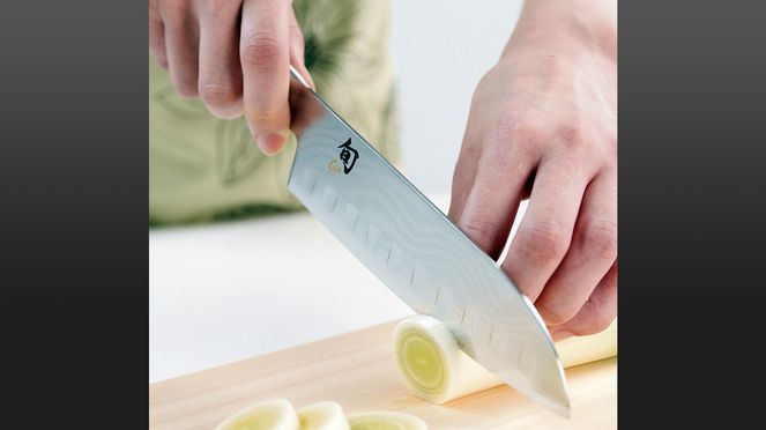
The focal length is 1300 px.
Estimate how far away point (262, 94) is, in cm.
60.6
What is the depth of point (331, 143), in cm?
61.5
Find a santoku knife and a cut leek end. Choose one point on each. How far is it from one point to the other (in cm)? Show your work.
Santoku knife: at (419, 249), depth: about 58.4 cm
Cut leek end: at (422, 358), depth: about 62.5 cm
Gap across the image: about 5.4 cm
Depth gap = 62.5 - 58.4 = 4.1 cm
Total distance = sqrt(gap across the image^2 + depth gap^2) = sqrt(5.4^2 + 4.1^2) = 6.8 cm
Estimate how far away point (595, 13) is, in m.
0.640
